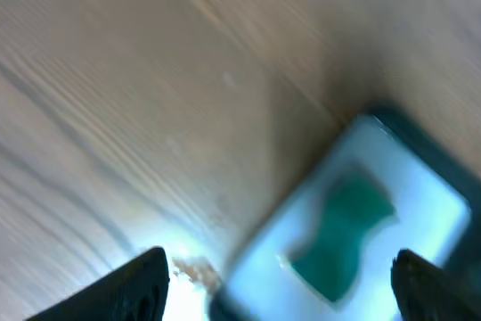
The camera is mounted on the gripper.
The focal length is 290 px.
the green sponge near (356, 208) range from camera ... 285 millimeters
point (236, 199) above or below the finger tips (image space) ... above
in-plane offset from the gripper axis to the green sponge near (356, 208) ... right: 75 millimeters, then down: 95 millimeters
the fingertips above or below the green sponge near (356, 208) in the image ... below
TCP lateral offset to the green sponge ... right: 75 millimeters
